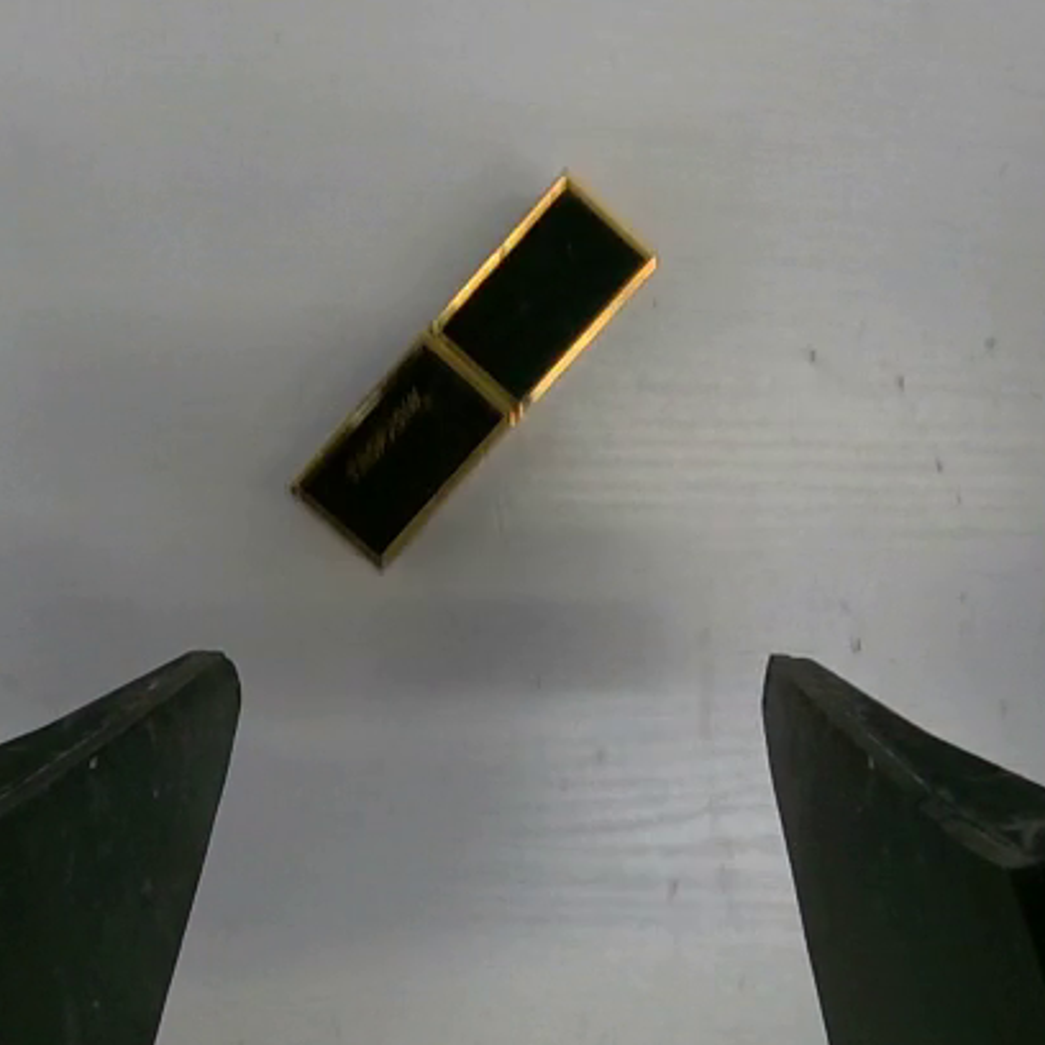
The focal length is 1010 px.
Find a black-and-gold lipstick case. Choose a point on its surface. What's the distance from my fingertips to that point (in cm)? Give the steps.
Where the fingertips would meet: at (495, 679), depth ≈ 14.9 cm
Black-and-gold lipstick case: at (564, 272), depth ≈ 18.9 cm
Forward = object depth − fingertip depth = 18.9 − 14.9 = 4.0 cm
Right of the fingertips ≈ 1.2 cm
Down from the fingertips ≈ -7.2 cm
Distance = √(forward² + right² + down²) = √(4.0² + 1.2² + (-7.2)²) = 8.3 cm
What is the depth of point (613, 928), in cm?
21.0
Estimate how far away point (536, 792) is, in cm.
20.6
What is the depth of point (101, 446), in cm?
19.3
